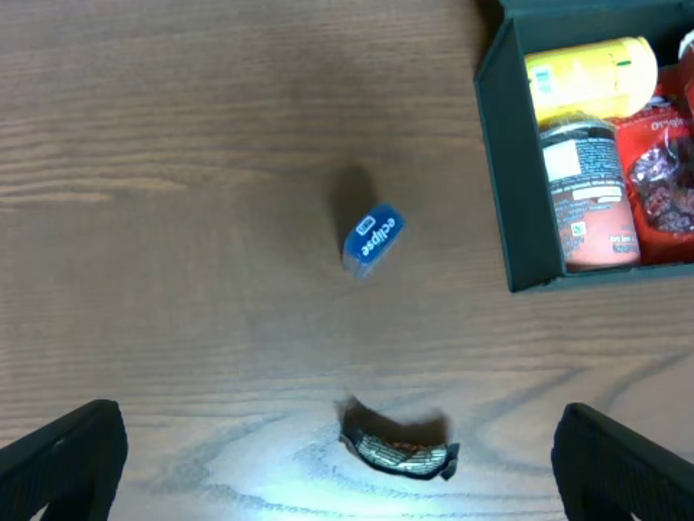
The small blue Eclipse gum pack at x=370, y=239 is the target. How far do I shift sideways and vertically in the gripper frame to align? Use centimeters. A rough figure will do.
2 centimeters to the right; 4 centimeters down
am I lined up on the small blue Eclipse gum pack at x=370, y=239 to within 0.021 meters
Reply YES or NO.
NO
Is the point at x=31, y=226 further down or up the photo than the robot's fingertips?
up
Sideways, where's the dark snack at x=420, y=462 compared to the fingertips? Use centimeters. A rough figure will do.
6 centimeters to the right
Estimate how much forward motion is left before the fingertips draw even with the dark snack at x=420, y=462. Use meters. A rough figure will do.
0.15 meters
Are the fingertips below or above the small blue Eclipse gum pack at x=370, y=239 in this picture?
below
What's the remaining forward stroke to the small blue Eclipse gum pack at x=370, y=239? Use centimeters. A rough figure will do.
19 centimeters
